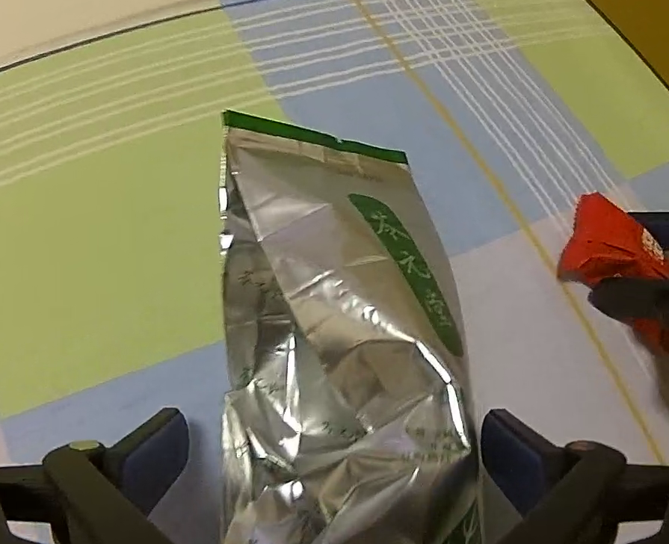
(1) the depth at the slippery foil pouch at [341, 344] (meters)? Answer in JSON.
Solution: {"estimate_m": 0.131}
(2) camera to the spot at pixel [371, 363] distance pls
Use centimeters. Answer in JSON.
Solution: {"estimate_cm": 12.9}
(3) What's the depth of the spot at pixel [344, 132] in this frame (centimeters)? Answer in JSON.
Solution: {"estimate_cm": 23.8}
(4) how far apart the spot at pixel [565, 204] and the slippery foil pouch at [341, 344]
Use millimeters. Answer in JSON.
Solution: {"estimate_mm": 157}
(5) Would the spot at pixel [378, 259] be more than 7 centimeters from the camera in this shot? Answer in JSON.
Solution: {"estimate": true}
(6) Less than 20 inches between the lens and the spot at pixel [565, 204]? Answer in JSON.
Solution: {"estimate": true}
